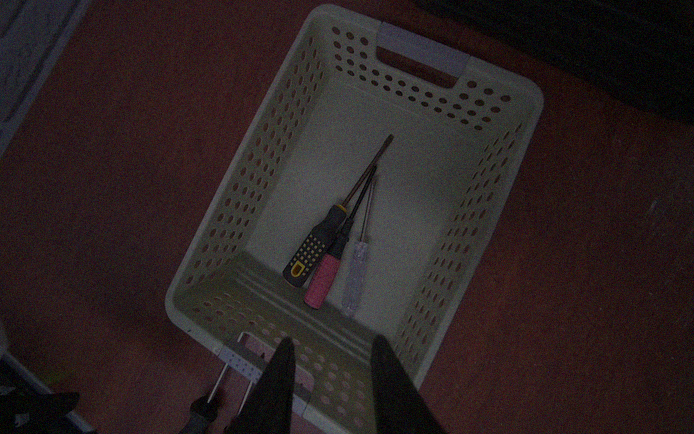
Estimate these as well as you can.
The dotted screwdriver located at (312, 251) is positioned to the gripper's left.
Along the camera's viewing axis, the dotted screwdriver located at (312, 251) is 0.253 meters out.
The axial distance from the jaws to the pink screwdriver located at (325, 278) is 0.137 meters.
